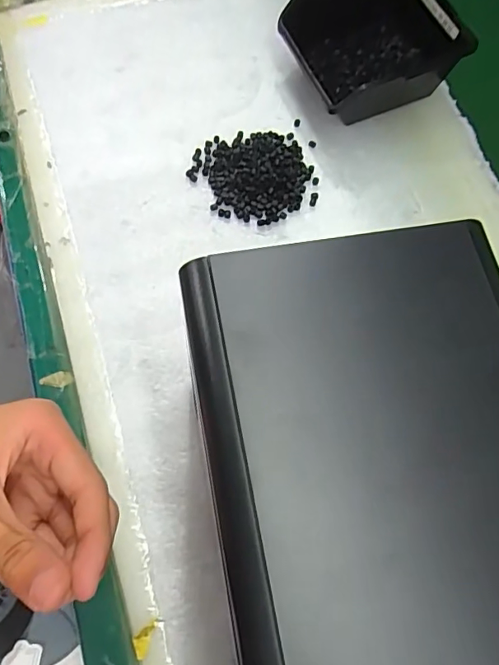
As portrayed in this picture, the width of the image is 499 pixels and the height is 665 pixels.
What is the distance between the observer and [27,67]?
463 mm

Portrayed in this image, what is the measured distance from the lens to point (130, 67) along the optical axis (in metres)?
0.463

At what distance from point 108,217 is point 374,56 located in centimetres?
28.9

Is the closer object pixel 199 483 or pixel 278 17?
pixel 199 483

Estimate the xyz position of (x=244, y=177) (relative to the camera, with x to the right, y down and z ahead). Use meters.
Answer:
(-0.005, -0.133, 0.430)

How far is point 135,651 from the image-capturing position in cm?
31.9

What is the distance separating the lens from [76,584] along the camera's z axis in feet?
0.666

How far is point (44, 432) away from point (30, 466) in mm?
25

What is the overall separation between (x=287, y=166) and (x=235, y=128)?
0.059 m

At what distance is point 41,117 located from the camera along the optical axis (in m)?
0.440

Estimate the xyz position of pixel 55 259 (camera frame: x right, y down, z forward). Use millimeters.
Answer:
(-156, -59, 399)

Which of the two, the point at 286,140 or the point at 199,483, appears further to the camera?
the point at 286,140

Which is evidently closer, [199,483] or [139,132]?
[199,483]

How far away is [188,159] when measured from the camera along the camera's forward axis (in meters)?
0.435

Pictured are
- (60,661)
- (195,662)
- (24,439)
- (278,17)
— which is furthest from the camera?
(278,17)

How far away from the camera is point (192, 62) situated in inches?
18.40

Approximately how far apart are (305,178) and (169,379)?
0.694 ft

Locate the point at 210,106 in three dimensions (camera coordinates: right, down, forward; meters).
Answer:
(-0.037, -0.211, 0.463)

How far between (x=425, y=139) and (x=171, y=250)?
0.263 m

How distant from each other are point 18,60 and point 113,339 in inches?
11.88

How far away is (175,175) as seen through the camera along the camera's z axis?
432mm

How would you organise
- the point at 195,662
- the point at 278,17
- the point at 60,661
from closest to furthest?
1. the point at 195,662
2. the point at 60,661
3. the point at 278,17

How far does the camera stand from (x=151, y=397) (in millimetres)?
369
